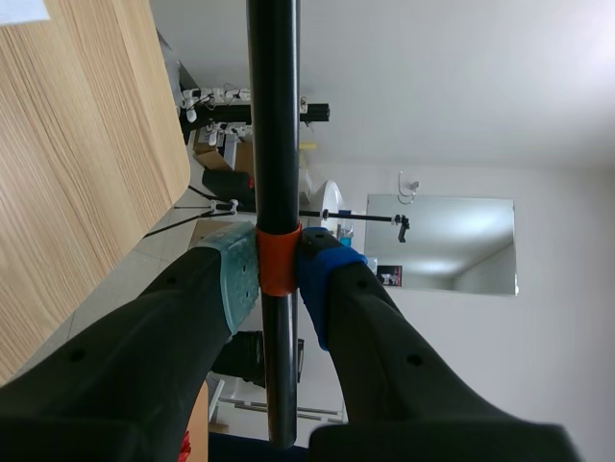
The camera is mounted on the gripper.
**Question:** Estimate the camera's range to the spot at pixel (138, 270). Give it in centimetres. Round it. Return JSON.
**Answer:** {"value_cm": 164}

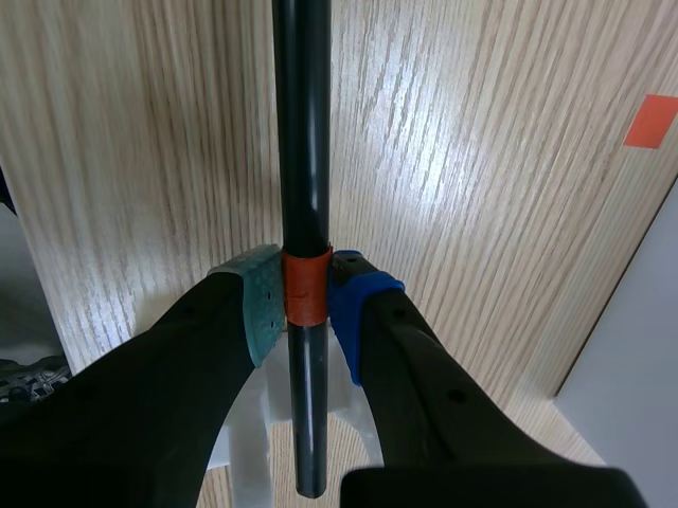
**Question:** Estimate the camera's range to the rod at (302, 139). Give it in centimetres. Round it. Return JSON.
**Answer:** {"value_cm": 9}

